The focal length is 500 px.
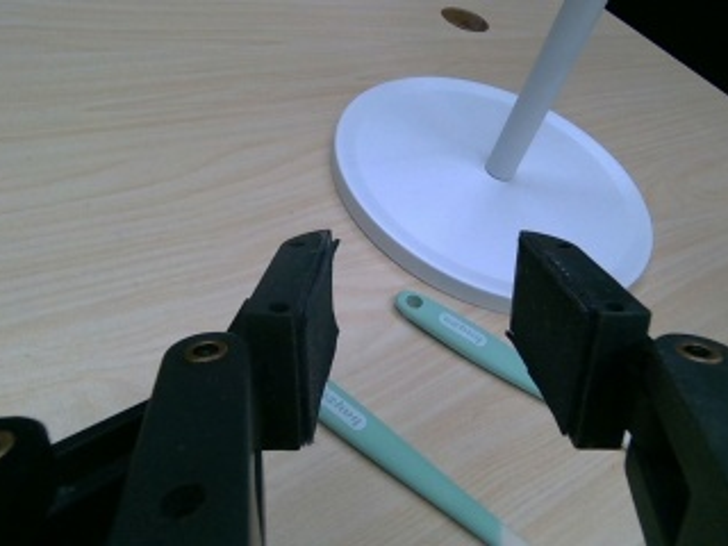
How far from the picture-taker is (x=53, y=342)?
7.73 inches

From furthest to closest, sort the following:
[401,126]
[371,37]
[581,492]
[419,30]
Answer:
[419,30] > [371,37] > [401,126] > [581,492]

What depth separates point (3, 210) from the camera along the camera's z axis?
230mm

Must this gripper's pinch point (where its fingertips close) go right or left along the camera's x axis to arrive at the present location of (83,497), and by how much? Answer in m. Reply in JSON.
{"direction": "left", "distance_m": 0.052}

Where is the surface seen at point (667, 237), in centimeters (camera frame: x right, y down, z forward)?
(20.6, -2.4, 32.1)

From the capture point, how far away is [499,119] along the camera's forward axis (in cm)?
35.0

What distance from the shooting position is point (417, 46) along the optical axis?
16.52 inches

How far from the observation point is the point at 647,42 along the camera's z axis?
56.0 centimetres

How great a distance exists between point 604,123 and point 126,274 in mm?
379

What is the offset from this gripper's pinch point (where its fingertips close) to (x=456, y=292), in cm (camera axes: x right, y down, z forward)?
(3.0, 0.2, 13.4)

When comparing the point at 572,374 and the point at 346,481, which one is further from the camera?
the point at 346,481

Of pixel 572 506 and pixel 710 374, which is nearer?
pixel 710 374

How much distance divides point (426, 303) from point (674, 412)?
171 millimetres

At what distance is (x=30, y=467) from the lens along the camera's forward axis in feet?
0.196

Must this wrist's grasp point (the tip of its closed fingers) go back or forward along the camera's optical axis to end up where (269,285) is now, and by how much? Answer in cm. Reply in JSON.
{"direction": "back", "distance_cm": 2.4}

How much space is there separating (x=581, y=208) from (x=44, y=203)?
0.293m

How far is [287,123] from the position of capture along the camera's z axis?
1.027 feet

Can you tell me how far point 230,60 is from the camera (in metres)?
0.345

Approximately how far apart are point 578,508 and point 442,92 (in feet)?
0.925

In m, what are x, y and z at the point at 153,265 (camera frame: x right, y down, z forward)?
(-0.094, -0.004, 0.227)

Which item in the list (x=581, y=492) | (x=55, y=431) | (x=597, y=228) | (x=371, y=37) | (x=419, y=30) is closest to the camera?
(x=55, y=431)

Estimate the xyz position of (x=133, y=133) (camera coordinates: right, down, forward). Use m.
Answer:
(-0.127, -0.077, 0.279)

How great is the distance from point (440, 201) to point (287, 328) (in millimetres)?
212

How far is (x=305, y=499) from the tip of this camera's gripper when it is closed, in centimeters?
10.4

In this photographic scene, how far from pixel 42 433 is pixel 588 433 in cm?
8.2

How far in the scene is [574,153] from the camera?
343mm

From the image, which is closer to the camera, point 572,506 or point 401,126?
point 572,506
